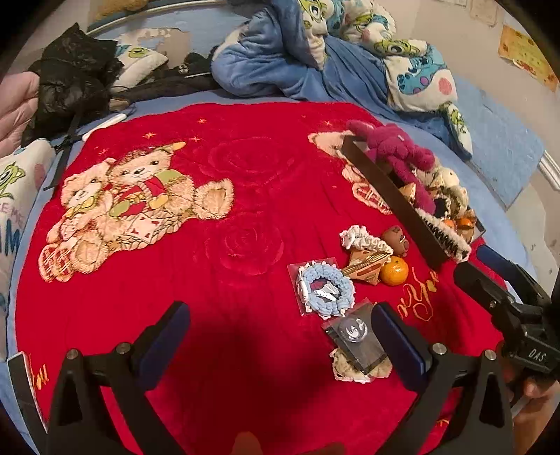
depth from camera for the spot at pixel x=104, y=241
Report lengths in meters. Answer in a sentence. Its depth is about 0.215 m.
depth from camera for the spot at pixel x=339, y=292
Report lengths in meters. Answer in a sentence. Its depth is about 0.227 m.
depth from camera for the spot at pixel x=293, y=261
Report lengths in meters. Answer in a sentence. Its depth is about 0.247 m.
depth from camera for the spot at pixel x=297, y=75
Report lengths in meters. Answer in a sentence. Its depth is about 0.606 m.
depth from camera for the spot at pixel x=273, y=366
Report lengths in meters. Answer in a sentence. Its depth is about 0.173 m.
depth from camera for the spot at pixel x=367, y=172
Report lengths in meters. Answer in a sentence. Its depth is about 0.368 m.
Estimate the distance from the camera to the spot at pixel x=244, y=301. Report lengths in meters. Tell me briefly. 0.209 m or so.
